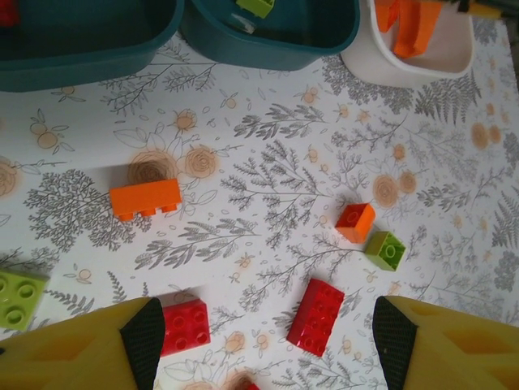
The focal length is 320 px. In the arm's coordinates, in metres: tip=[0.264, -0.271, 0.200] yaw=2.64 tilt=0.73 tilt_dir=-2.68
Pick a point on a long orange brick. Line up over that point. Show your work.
Long orange brick: pixel (146, 198)
Where the gripper would land: (164, 265)
Offset right in the picture ≈ -0.019 m
Offset up in the picture ≈ 0.051 m
Picture right, in the arm's axes = (cos(yaw), sin(yaw)) = (cos(2.64), sin(2.64)) = (-0.877, 0.481)
Picture up, in the arm's axes = (-sin(yaw), cos(yaw)) = (-0.481, -0.877)
Move = offset right × picture right + offset up × picture up = -0.019 × (-0.877, 0.481) + 0.051 × (-0.481, -0.877) = (-0.008, -0.054) m
New position = tip + move = (0.264, -0.271) + (-0.008, -0.054) = (0.256, -0.325) m
Distance to move = √((-0.008)² + (-0.054)²) = 0.055 m
Lined up already (within 0.02 m)? 0.055 ≥ 0.02, so no
